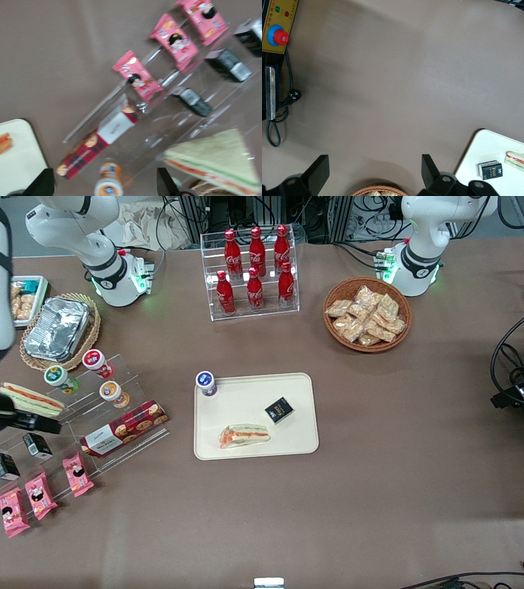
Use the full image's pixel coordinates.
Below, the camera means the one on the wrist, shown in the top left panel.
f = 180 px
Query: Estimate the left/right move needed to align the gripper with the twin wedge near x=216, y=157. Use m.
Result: right 0.176 meters
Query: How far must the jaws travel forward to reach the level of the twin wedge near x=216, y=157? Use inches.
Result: about 5.4 inches
